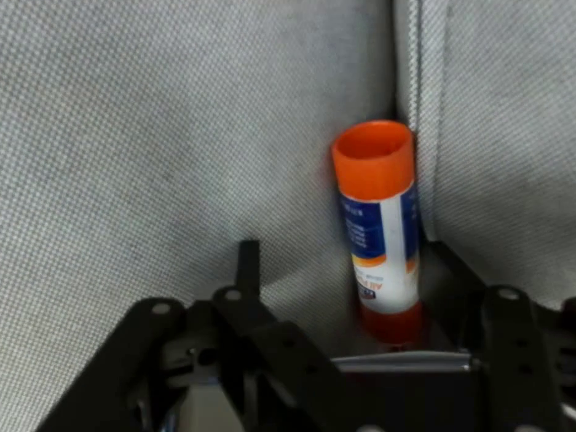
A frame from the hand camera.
What is the distance between the camera and the gray pillow at 80,177? Use inches. Round it. Number only. -> 4
Distance from the gray pillow at 80,177 to the glue stick at 380,228? Use inches. Round it. Number only. -> 4
quick q: the glue stick at 380,228 under 3 inches from the cam? -> no
Using depth, how far is the spot at pixel 426,244 from the spot at pixel 536,51? Use inches. Round it. Number only. -> 3
Of the spot at pixel 380,288 and the spot at pixel 197,193, which sits deeper in the scene? -> spot at pixel 380,288
If I drew a straight line from the spot at pixel 0,106 to the spot at pixel 197,193, how long would it be? Use inches. Round it. Number only. -> 2
